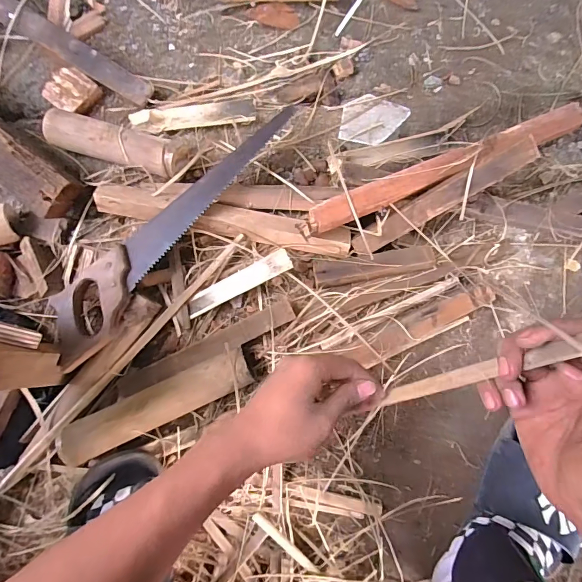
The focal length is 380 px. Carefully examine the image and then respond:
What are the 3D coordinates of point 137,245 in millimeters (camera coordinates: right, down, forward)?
(-197, -58, 490)

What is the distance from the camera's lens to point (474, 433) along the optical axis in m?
0.502

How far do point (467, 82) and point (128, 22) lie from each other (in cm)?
51.6

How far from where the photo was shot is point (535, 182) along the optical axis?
53.2 cm

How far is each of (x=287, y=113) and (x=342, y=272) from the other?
22.0cm

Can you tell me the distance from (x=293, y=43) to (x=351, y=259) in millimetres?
342

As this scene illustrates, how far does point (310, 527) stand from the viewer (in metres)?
0.484

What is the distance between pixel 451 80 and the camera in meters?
0.554

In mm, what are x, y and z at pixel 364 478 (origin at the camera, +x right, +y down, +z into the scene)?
(96, 243, 494)

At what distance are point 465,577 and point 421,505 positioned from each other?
5.73 inches

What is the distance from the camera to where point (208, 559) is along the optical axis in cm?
49.3

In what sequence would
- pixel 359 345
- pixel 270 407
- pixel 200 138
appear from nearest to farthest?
pixel 270 407
pixel 359 345
pixel 200 138

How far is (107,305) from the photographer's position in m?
0.472

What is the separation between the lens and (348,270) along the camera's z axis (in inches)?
19.73

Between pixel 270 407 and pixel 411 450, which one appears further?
pixel 411 450

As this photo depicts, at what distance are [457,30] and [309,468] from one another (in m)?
0.661

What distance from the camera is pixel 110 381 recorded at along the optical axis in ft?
1.603

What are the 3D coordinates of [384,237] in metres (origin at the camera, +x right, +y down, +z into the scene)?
(0.123, -0.070, 0.500)

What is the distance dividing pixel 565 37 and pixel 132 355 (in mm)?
766

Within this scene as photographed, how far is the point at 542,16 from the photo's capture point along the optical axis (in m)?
0.564

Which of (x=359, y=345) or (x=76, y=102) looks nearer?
(x=359, y=345)

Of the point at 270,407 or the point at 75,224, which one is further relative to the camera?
the point at 75,224

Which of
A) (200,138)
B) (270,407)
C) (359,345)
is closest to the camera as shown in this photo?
(270,407)
